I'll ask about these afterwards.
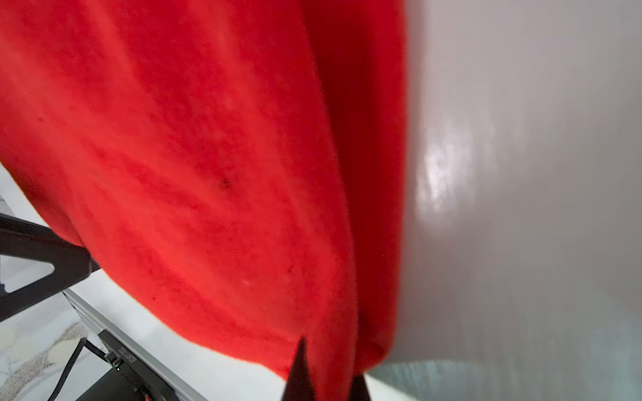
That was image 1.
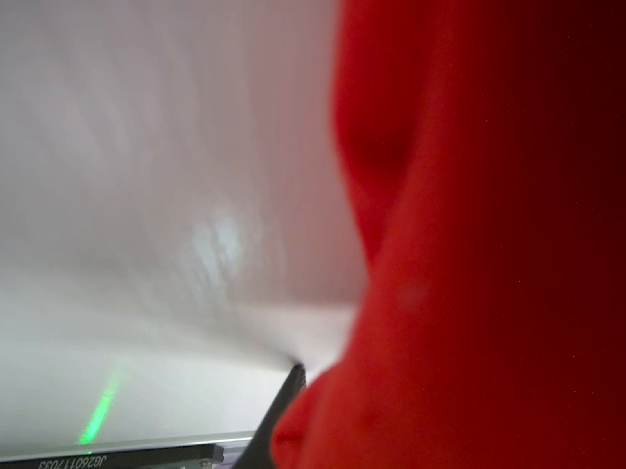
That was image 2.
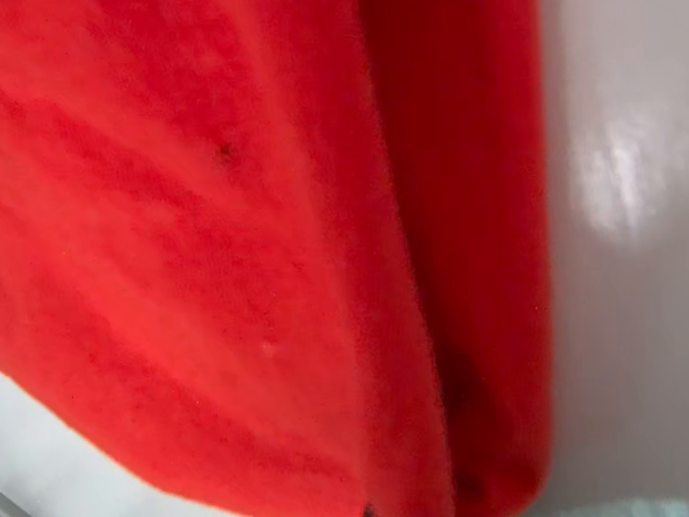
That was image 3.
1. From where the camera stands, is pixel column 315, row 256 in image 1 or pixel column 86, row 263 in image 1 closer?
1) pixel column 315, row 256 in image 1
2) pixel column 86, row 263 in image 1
1
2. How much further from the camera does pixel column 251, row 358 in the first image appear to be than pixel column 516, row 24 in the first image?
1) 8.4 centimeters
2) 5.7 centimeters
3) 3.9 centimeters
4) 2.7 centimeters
1
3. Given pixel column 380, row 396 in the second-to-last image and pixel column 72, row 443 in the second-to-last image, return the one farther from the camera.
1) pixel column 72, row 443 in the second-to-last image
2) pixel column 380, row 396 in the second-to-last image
1
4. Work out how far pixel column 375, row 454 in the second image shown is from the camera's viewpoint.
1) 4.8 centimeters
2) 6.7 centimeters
2
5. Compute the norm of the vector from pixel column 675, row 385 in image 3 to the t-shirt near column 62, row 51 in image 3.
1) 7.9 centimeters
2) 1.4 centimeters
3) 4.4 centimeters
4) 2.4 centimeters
1
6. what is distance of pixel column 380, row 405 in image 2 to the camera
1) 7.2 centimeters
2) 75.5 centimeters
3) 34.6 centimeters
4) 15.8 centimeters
1
